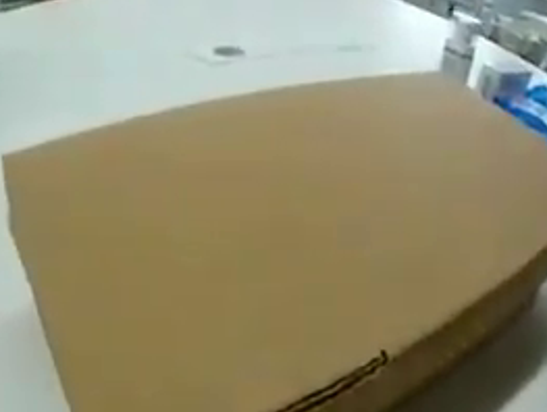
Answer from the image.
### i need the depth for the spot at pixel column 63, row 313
11 cm

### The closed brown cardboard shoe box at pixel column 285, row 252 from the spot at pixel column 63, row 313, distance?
7 cm

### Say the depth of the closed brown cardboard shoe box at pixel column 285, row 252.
14 cm

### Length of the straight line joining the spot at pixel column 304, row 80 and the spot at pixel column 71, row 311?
43 cm

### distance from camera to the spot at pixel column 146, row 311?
11 cm

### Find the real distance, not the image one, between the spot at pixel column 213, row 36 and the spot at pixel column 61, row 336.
57 cm

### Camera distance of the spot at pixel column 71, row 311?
11 cm

